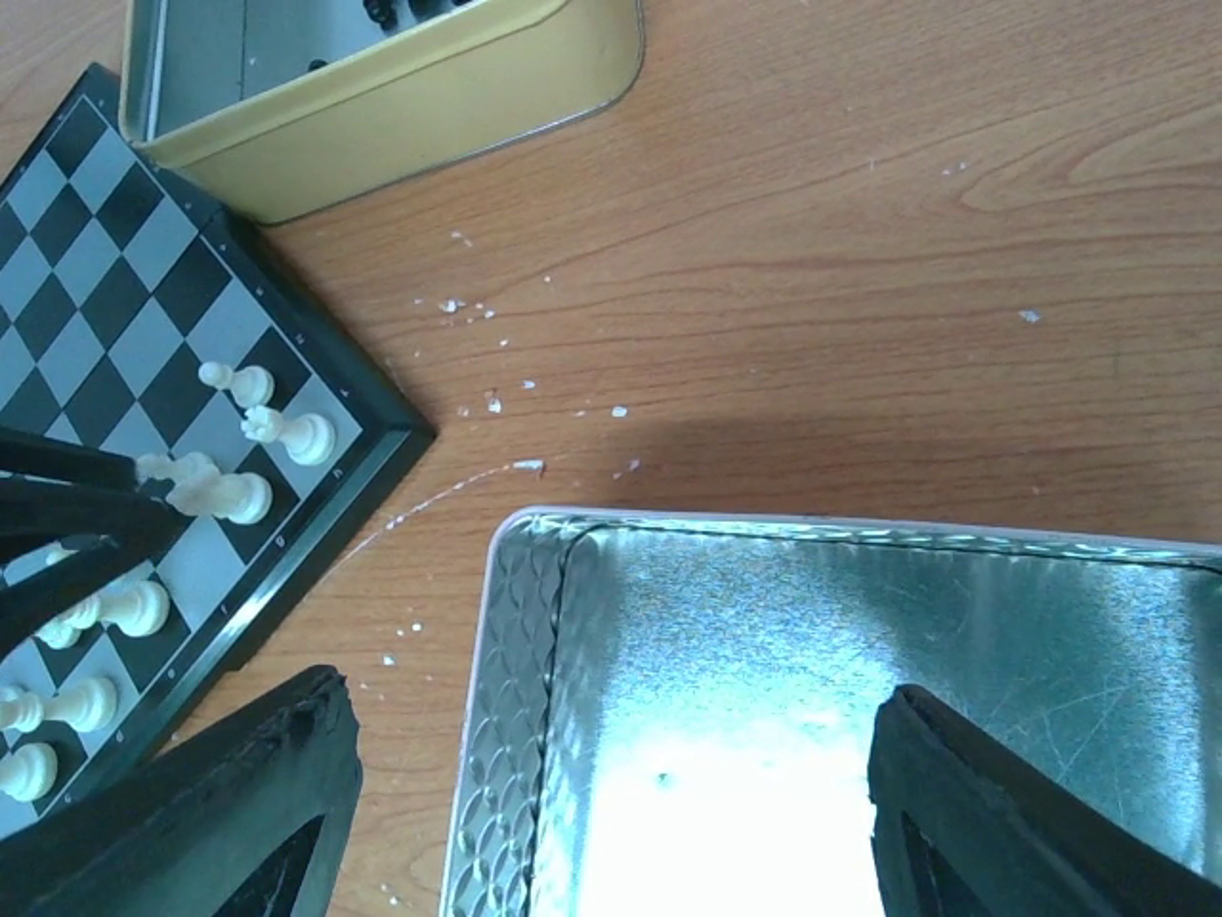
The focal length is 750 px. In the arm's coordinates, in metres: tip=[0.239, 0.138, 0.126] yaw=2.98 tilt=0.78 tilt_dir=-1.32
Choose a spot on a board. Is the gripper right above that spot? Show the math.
Board: at (134, 281)
Going straight down, the gripper lands at: (783, 664)
Gap right in the image ≈ -0.256 m
Gap up in the image ≈ 0.150 m
Image right, in the arm's axes = (cos(yaw), sin(yaw)) = (cos(2.98), sin(2.98)) = (-0.987, 0.161)
Image up, in the arm's axes = (-sin(yaw), cos(yaw)) = (-0.161, -0.987)
Move = gap right × image right + gap up × image up = -0.256 × (-0.987, 0.161) + 0.150 × (-0.161, -0.987) = (0.229, -0.189) m
Goal = tip + move = (0.239, 0.138) + (0.229, -0.189) = (0.468, -0.051) m
Distance to move = √(0.229² + (-0.189)²) = 0.297 m
Lined up (within 0.02 m)? 0.297 ≥ 0.02, so no
